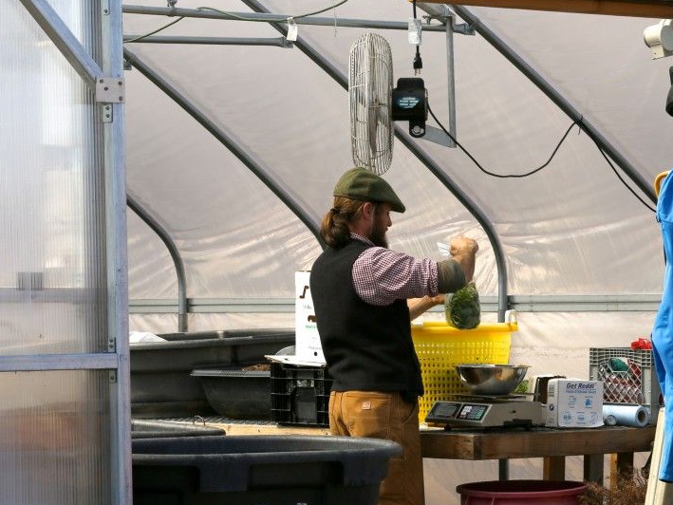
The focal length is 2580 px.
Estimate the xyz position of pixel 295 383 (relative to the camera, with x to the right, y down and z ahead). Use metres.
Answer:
(-0.15, 0.48, 9.47)

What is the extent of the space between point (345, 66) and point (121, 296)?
24.8 ft

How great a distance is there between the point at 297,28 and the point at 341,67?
99cm

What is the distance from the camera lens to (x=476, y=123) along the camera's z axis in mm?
12720

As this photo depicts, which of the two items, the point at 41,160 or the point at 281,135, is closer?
the point at 41,160

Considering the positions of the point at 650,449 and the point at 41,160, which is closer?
the point at 41,160

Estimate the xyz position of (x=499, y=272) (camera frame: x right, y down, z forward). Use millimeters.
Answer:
(845, 106, 13324)

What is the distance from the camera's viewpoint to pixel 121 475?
6.00 metres

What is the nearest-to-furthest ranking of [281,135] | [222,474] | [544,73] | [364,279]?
[222,474]
[364,279]
[544,73]
[281,135]

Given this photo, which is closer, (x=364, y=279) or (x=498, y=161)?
(x=364, y=279)

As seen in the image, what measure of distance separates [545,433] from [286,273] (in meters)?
7.27

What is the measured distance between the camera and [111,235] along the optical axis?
613 cm

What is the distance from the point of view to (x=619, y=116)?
11680 millimetres

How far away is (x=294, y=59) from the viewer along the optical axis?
1382 centimetres

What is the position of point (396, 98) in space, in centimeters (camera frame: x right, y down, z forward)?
(23, -59, 980)

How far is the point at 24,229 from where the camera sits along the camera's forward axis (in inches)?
237

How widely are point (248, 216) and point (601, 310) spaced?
4072 mm

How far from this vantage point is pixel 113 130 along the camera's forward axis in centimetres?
615

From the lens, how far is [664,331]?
7.53 m

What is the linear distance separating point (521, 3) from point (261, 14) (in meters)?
5.10

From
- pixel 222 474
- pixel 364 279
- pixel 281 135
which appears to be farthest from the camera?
pixel 281 135

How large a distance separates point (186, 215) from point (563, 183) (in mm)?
4401

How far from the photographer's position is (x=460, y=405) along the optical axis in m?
8.66
